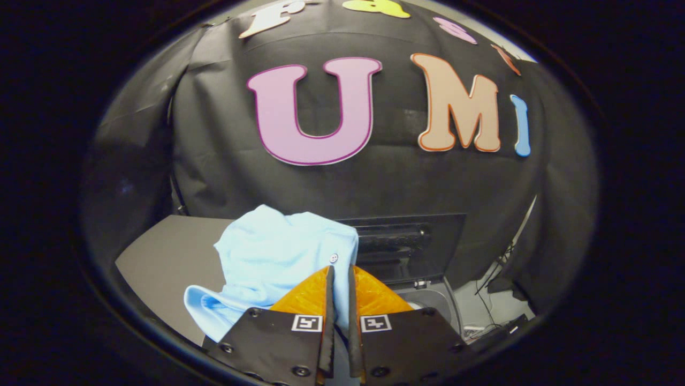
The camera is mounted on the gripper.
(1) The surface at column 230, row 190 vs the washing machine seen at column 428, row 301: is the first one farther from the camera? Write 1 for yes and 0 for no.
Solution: 1
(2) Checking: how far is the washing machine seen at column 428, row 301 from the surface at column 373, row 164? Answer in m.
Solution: I'd say 0.401 meters.
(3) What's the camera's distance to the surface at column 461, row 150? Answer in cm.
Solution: I'd say 38.3 centimeters.
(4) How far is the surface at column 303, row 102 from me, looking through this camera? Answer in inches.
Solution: Approximately 12.8 inches.
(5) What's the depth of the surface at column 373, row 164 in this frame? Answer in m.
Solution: It's about 0.402 meters away.
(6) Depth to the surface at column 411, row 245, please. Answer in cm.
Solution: It's about 33.2 centimeters away.
